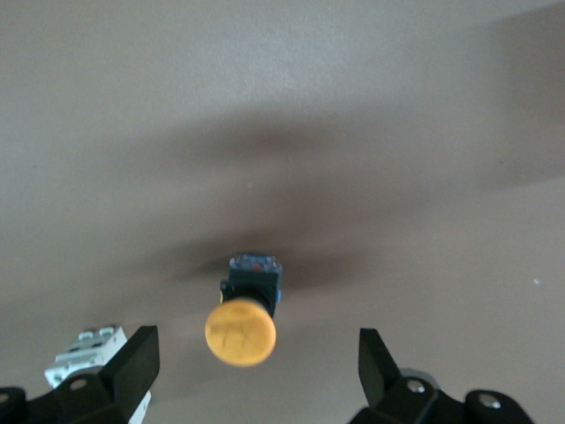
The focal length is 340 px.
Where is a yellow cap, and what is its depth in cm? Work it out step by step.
Position in the image: (240, 327)
Edges: (205, 332), (275, 332)
Apparent size = 275 - 205 = 70 px
True size ≈ 3.9 cm
Distance from the camera = focal length * true size / apparent size = 340 * 3.9 / 70 = 18.9 cm
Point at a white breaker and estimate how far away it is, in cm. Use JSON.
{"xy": [94, 346], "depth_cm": 25.0}
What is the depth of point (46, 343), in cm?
27.3
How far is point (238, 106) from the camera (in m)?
0.225
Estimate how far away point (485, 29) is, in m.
0.215
